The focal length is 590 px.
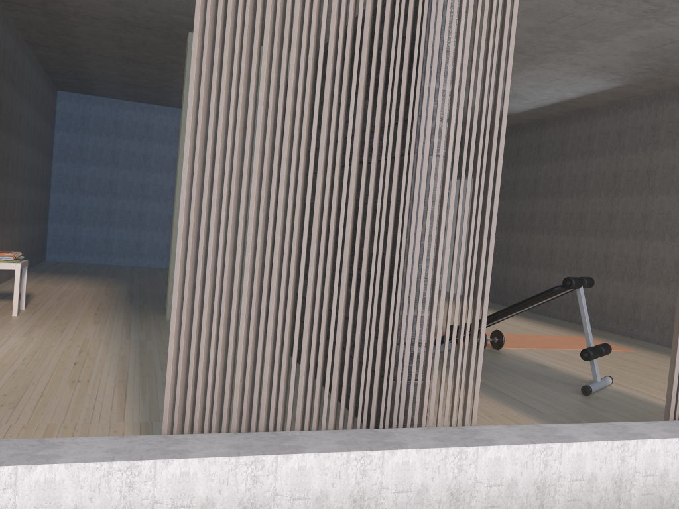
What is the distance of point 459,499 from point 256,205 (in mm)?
1146

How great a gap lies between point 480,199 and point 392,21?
122 centimetres

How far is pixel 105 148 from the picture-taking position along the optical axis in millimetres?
9791

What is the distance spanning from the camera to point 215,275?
1.84 metres

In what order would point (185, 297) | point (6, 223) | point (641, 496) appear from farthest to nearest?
point (6, 223), point (641, 496), point (185, 297)

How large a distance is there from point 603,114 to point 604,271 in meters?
1.96

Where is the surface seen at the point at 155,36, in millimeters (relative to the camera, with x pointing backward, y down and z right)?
(-6147, -2277, -1924)

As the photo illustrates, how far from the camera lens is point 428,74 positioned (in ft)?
6.51

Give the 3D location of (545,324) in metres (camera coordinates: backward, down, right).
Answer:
(-7.21, 0.86, 2.52)

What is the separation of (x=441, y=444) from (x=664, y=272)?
546 centimetres

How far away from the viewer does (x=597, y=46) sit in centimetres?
525

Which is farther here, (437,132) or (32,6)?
(32,6)

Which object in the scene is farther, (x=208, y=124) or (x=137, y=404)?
(x=137, y=404)

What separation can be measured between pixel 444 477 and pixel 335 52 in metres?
1.41

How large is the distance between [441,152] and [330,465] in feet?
3.56

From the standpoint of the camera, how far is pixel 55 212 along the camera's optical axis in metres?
9.61

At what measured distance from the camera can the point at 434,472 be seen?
186cm

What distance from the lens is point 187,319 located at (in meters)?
1.80

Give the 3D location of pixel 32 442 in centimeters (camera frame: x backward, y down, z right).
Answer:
(-162, 52, -85)

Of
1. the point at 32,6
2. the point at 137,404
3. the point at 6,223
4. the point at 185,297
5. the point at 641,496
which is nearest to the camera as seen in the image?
the point at 185,297

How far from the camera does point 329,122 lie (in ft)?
6.33

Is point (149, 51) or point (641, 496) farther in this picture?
point (149, 51)

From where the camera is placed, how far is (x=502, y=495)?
1950 millimetres
